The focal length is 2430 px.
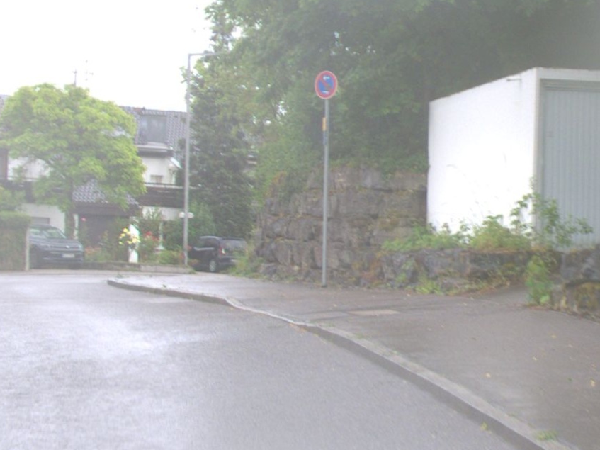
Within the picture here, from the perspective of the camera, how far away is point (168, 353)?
1894 centimetres

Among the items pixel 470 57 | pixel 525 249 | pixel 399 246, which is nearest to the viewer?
pixel 525 249

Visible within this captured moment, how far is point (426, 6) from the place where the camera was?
4140cm

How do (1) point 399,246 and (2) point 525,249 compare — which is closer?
(2) point 525,249

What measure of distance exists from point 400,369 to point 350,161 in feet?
71.8

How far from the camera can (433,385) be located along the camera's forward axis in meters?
16.4

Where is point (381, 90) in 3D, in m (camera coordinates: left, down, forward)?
(-1.23, -2.02, 36.72)

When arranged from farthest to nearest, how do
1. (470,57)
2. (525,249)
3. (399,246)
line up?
(470,57) > (399,246) > (525,249)

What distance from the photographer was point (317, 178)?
4279 cm

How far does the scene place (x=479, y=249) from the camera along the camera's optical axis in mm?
29916

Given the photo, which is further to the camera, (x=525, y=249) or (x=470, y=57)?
(x=470, y=57)

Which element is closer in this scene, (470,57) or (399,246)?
(399,246)

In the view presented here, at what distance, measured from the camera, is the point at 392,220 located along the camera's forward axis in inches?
1445

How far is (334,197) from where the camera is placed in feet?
132

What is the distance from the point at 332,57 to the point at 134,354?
2192 centimetres

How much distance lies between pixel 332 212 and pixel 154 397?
24.1m

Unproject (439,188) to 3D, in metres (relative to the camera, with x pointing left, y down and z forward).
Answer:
(-2.12, -0.55, 36.81)

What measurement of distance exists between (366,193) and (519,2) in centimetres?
394

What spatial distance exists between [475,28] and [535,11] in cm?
774

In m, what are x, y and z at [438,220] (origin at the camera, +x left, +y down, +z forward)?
(-2.04, -0.08, 35.63)

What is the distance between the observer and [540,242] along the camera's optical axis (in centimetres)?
2943

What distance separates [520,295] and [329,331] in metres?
3.51

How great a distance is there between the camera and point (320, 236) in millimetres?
41099
